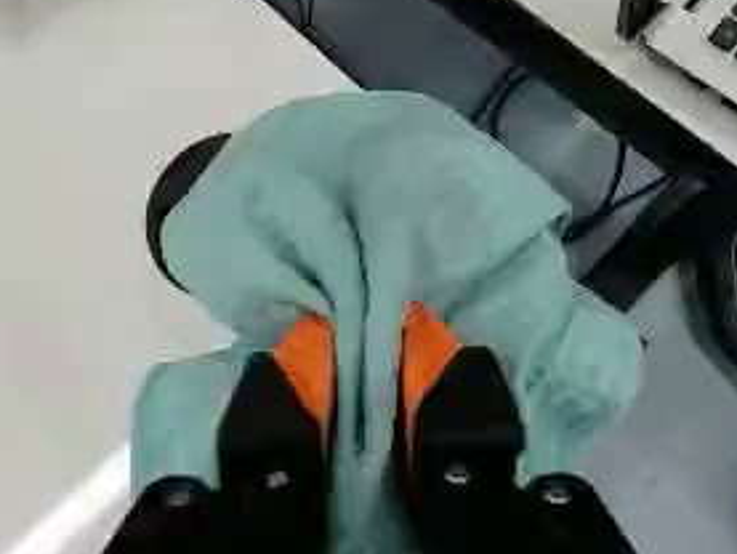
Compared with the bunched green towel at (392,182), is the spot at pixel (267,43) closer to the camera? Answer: No
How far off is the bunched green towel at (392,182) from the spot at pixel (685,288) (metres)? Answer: 1.033
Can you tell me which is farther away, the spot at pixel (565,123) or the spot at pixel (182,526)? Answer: spot at pixel (565,123)
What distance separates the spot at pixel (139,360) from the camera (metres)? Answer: 0.320
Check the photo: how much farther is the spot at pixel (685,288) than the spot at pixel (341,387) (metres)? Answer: 0.906
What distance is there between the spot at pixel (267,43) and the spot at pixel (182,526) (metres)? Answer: 0.285
